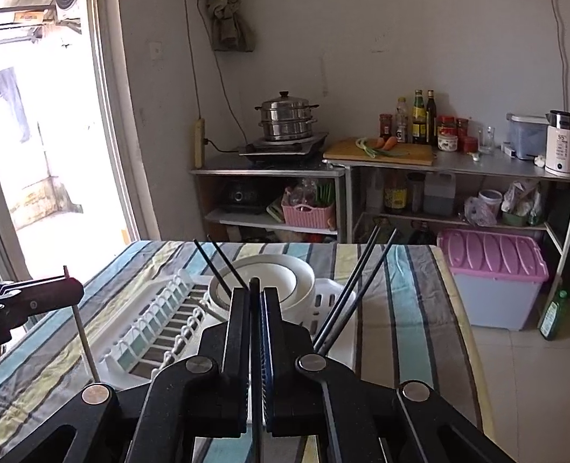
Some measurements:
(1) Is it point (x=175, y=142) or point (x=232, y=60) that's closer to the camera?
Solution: Point (x=175, y=142)
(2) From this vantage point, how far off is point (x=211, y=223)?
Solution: Roughly 170 centimetres
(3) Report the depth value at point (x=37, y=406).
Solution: Roughly 33 centimetres
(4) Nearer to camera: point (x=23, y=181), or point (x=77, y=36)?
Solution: Point (x=77, y=36)
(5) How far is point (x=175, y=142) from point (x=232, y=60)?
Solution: Roughly 67 centimetres
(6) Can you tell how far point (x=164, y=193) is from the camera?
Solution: Roughly 140 centimetres
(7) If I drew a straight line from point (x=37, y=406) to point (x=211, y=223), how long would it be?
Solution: Roughly 141 centimetres
